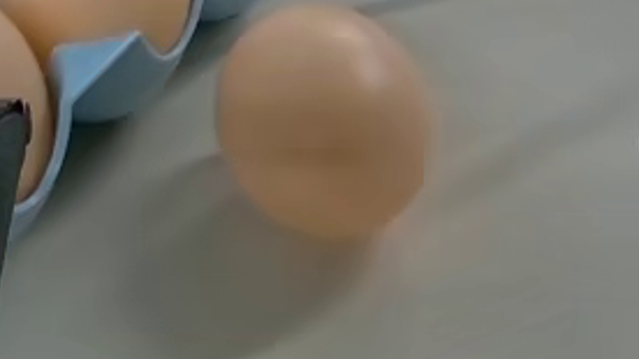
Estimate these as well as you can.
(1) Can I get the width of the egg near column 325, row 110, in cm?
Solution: 4.5 centimeters or so.
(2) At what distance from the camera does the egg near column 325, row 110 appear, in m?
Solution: I'd estimate 0.167 meters.
